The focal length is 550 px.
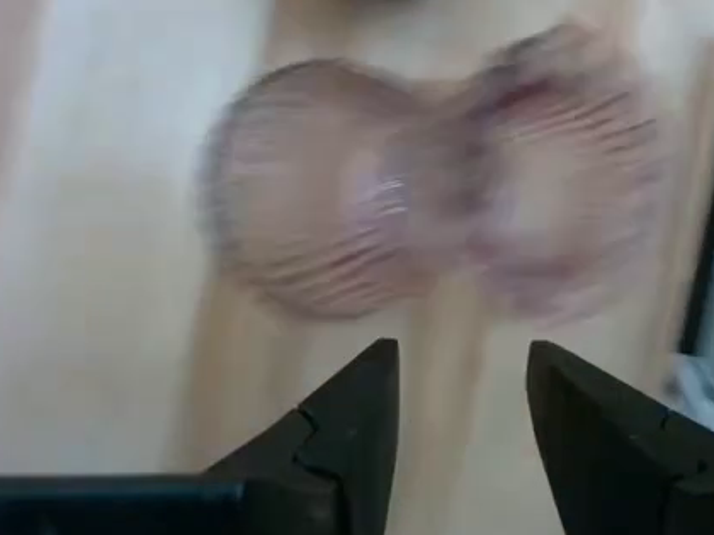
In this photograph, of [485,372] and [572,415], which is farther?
[485,372]

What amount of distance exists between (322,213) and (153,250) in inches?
1.74

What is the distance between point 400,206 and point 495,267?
0.042 meters

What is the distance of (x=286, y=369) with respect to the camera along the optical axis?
15.6 centimetres

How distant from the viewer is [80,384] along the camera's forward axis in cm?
13.6

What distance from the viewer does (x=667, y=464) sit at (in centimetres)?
5.7

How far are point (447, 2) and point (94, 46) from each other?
0.097m

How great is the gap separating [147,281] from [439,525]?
0.124 metres

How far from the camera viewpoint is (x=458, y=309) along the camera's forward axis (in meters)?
0.179

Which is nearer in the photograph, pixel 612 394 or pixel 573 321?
pixel 612 394

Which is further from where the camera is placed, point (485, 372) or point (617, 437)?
point (485, 372)

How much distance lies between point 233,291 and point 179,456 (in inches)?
1.75

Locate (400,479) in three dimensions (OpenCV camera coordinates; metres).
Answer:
(0.014, 0.068, 0.175)

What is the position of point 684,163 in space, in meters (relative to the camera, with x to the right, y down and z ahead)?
(0.139, -0.044, 0.219)

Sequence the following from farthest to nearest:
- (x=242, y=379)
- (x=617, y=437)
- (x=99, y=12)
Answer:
(x=242, y=379), (x=99, y=12), (x=617, y=437)

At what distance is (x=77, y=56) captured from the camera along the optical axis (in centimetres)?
12.8

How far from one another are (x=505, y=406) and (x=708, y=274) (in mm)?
120

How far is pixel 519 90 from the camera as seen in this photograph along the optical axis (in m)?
0.178

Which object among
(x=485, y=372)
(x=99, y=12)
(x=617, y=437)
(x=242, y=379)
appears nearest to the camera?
(x=617, y=437)

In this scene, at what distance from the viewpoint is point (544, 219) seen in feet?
0.623

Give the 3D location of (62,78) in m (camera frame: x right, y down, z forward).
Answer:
(-0.064, -0.041, 0.127)

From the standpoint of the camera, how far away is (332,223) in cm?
15.7

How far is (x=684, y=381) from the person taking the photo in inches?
8.73
